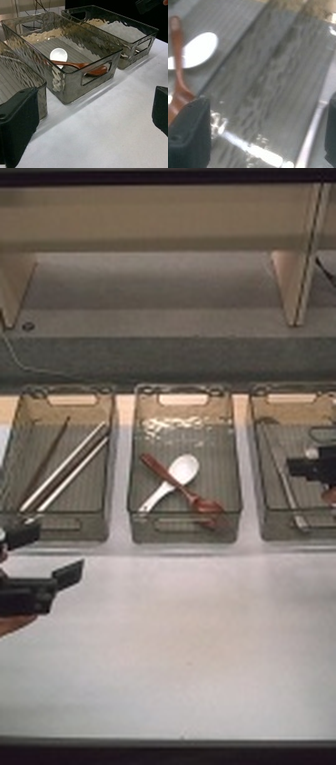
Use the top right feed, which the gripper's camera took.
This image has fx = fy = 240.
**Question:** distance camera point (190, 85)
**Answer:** Measured from the camera, point (190, 85) is 288 millimetres away.

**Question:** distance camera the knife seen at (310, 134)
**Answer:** Measured from the camera, the knife seen at (310, 134) is 238 millimetres away.

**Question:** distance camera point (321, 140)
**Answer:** Measured from the camera, point (321, 140) is 233 millimetres away.

